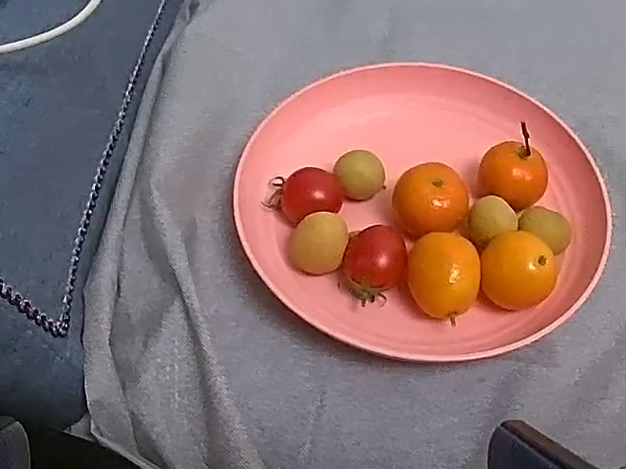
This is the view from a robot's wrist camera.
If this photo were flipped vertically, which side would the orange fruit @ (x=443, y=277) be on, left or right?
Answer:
Right.
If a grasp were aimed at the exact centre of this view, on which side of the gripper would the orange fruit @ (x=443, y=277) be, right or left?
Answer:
Right.
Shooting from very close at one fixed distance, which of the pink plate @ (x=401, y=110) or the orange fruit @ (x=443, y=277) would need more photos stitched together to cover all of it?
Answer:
The pink plate.
